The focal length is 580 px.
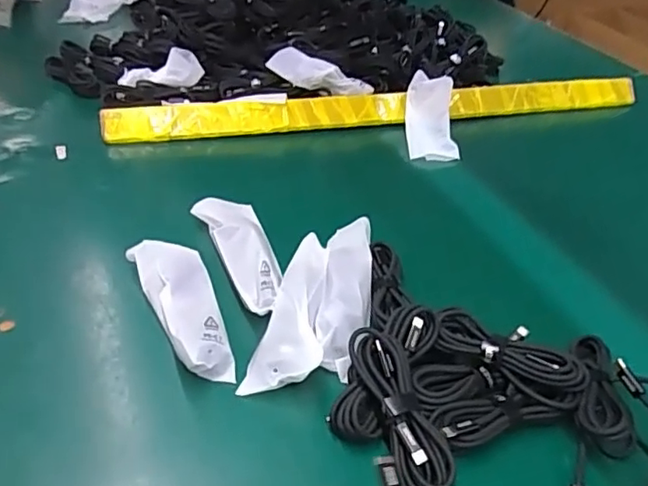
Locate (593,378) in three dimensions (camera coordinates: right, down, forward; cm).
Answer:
(19.4, 9.8, 42.0)

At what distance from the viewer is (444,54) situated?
2.920ft

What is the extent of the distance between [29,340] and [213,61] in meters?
0.539

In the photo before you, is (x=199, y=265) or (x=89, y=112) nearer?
(x=199, y=265)

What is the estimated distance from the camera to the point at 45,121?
0.702 metres

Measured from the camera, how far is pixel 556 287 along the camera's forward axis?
0.559 metres

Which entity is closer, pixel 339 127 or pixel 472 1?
pixel 339 127

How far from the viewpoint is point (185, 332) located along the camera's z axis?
1.352ft

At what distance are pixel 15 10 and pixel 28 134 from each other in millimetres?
539

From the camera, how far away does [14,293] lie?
1.559 feet

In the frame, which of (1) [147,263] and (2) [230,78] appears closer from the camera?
(1) [147,263]

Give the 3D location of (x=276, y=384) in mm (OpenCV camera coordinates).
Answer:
(-33, 99, 408)

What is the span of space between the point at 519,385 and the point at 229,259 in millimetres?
249

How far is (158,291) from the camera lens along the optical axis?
0.458m

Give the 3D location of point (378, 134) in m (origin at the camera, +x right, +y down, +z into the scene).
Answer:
(0.072, -0.144, 0.771)

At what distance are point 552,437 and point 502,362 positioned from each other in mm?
58

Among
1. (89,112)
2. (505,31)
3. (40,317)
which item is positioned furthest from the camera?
(505,31)

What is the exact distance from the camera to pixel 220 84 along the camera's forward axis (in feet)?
2.570

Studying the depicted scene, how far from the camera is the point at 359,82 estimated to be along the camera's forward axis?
0.768 m

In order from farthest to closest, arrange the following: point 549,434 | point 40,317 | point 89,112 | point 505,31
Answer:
1. point 505,31
2. point 89,112
3. point 40,317
4. point 549,434

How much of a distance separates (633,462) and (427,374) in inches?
5.78

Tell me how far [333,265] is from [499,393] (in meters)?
0.163

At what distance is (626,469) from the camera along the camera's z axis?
0.389m
